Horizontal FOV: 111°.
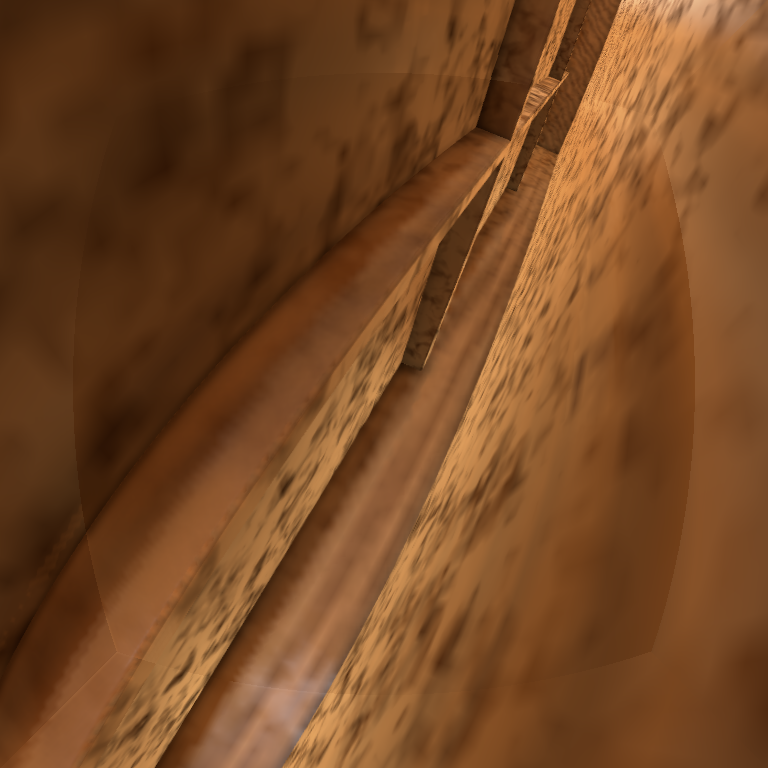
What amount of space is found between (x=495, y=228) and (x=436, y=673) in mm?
1088

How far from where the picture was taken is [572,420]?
0.16 meters

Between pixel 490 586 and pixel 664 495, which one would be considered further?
pixel 490 586

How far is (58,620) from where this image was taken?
8.1cm

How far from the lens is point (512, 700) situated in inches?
3.23

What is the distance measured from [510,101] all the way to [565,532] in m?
0.40

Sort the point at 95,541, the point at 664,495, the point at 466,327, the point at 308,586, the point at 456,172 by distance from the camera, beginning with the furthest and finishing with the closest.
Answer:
the point at 466,327 → the point at 308,586 → the point at 456,172 → the point at 95,541 → the point at 664,495

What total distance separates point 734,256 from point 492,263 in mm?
906

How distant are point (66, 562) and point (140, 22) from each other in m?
0.15

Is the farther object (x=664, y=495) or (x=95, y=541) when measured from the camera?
(x=95, y=541)

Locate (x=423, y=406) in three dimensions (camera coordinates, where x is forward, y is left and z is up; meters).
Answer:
(0.663, -0.066, -0.038)

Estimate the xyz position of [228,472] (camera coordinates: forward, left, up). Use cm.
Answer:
(12.3, 5.2, -2.9)

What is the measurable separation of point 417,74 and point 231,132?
0.457 ft

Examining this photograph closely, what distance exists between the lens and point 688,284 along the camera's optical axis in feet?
0.33

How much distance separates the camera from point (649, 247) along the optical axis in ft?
0.47

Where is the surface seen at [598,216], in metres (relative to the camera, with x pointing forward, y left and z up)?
(0.272, -0.176, 0.137)

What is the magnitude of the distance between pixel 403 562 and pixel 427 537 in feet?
0.30

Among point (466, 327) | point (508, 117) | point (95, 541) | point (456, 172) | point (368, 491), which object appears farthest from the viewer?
point (466, 327)

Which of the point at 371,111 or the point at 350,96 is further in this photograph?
the point at 371,111

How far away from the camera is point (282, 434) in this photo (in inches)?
5.28

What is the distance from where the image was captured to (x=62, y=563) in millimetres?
90

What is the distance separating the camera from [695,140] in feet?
0.37

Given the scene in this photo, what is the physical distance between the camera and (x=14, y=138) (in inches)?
1.44
